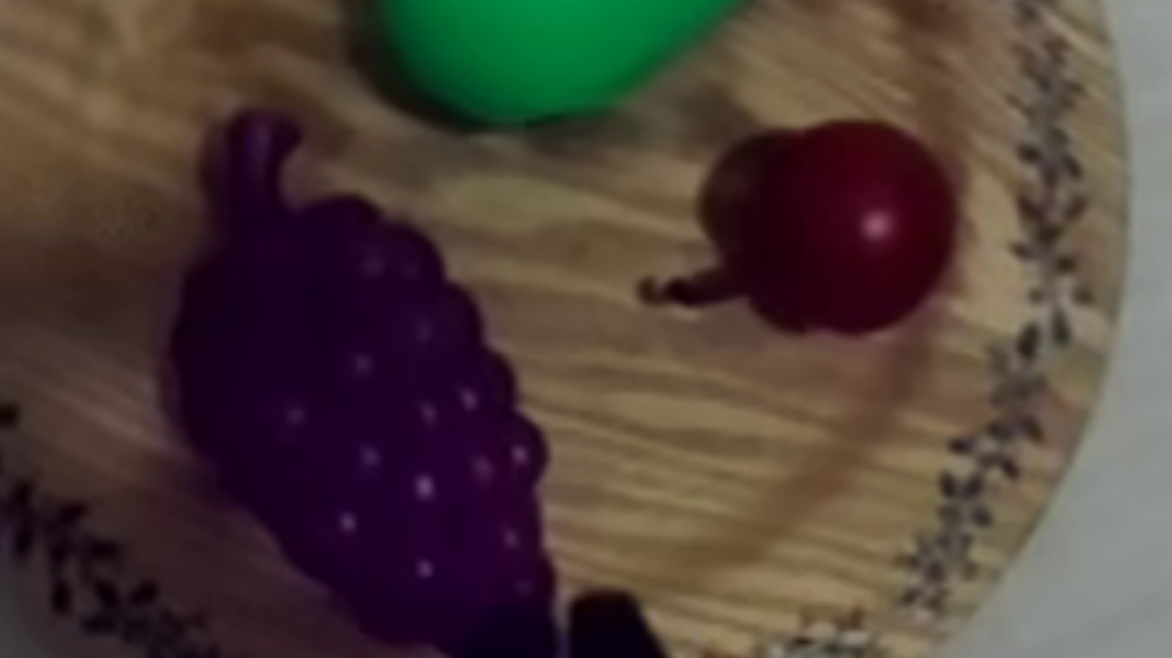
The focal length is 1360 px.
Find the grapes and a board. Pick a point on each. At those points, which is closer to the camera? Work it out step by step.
Grapes: pixel (365, 418), depth ~ 27.9 cm
Board: pixel (746, 470), depth ~ 33.8 cm
Depths: 27.9 < 33.8
Closer: grapes
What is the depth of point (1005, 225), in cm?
34.3
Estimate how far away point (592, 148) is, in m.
0.333
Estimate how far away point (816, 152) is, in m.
0.302
